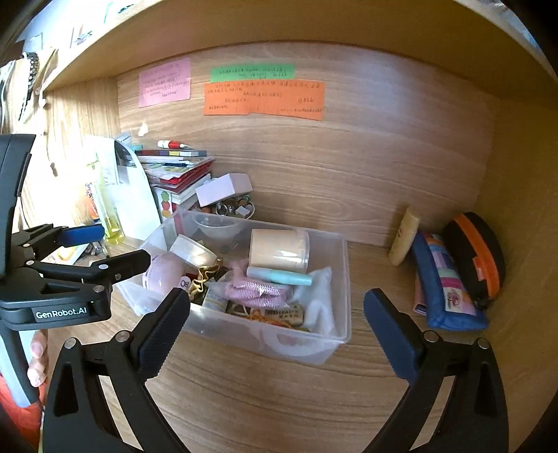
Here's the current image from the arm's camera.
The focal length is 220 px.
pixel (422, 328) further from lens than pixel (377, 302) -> yes
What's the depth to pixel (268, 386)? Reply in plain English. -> As far as I can tell, pixel (268, 386) is 18.1cm from the camera.
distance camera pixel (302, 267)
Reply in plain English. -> The camera is separated from pixel (302, 267) by 23.7cm.
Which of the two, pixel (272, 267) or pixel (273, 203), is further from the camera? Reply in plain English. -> Of pixel (272, 267) and pixel (273, 203), the camera is farther from pixel (273, 203).
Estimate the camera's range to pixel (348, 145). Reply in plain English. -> The z-distance from the camera to pixel (348, 145) is 30.4cm.
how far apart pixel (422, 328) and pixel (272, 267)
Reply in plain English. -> The vector from pixel (422, 328) to pixel (272, 267) has a length of 23.1cm.
